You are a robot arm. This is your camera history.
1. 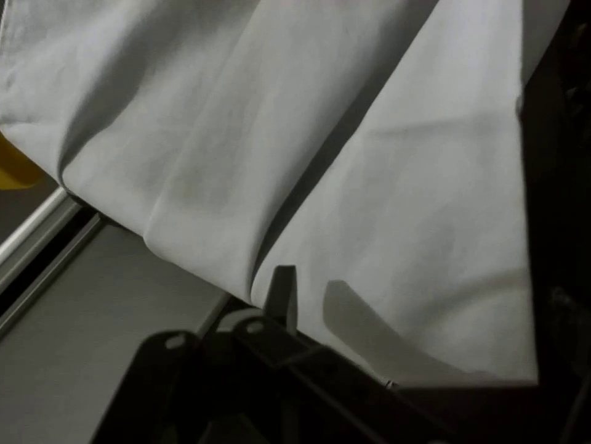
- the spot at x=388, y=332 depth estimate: 17 centimeters.
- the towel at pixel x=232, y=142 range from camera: 20 centimeters.
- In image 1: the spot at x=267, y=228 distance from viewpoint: 19 centimeters.
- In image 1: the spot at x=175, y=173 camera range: 20 centimeters.
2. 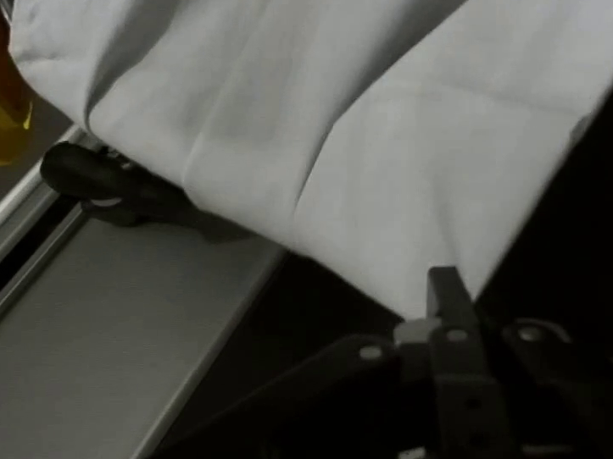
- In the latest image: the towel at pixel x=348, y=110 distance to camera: 23 centimeters.
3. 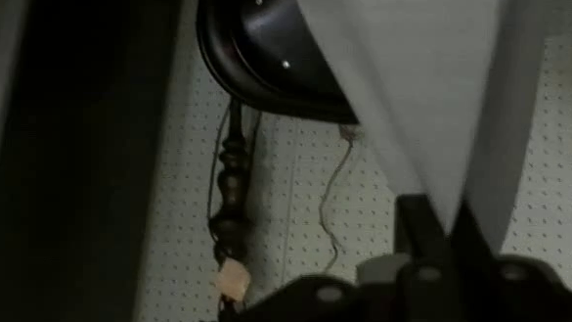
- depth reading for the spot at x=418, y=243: 14 centimeters.
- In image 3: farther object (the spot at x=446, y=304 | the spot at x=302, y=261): The spot at x=302, y=261.
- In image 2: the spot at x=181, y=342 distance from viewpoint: 81 centimeters.
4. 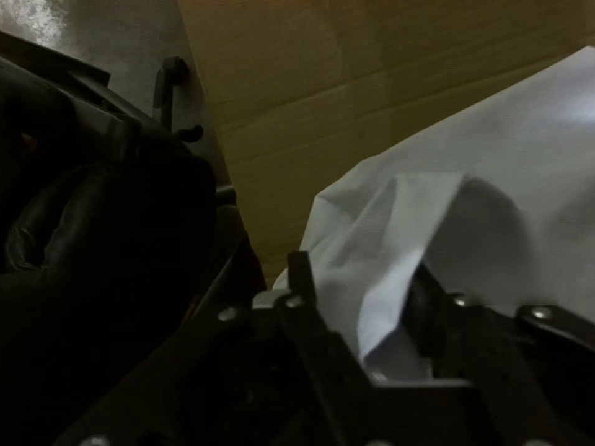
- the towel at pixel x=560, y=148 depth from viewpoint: 26 centimeters.
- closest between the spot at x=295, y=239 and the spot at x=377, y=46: The spot at x=377, y=46.
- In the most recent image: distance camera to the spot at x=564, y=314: 12 centimeters.
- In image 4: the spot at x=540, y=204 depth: 25 centimeters.
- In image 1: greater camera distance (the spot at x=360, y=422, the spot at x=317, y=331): The spot at x=317, y=331.
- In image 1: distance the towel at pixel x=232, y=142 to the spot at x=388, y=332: 10 centimeters.
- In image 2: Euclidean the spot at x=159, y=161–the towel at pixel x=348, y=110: 9 centimeters.
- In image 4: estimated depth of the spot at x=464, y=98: 30 centimeters.
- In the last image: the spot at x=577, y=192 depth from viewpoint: 25 centimeters.
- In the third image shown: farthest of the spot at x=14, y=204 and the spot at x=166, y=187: The spot at x=166, y=187.
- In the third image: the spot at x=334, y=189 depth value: 138 centimeters.
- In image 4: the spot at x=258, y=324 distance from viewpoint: 12 centimeters.
